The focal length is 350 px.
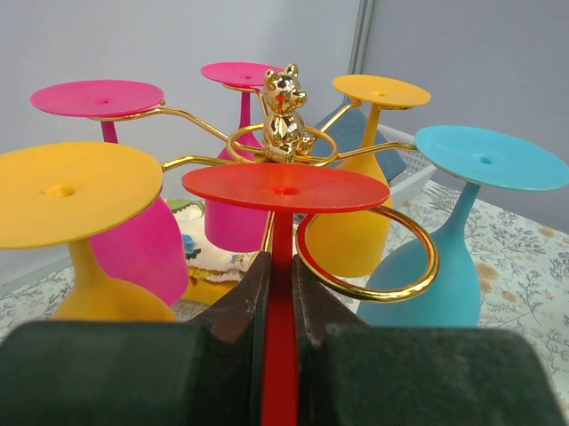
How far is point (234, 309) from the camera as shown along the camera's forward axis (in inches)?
3.41

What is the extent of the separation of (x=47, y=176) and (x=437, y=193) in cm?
77.7

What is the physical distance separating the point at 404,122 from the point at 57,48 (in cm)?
73.9

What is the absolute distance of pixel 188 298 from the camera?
452 millimetres

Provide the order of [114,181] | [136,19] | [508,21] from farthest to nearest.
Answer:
1. [508,21]
2. [136,19]
3. [114,181]

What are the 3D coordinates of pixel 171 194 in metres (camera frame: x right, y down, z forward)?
(-0.212, -0.043, 0.635)

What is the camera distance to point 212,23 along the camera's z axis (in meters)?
0.548

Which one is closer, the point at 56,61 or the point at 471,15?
the point at 56,61

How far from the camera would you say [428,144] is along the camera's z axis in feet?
0.584

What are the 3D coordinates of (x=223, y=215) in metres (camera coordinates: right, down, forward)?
(-0.060, -0.003, 0.329)

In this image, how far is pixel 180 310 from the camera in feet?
1.494

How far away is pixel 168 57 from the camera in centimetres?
51.8

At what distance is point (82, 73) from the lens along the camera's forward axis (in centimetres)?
44.2

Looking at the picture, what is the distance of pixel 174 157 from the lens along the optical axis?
60.6 centimetres

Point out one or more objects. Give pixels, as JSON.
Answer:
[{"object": "inverted red wine glass", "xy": [284, 188]}]

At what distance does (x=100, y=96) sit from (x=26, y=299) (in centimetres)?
37.6

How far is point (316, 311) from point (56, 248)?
0.562 meters

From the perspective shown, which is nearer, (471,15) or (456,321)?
(456,321)
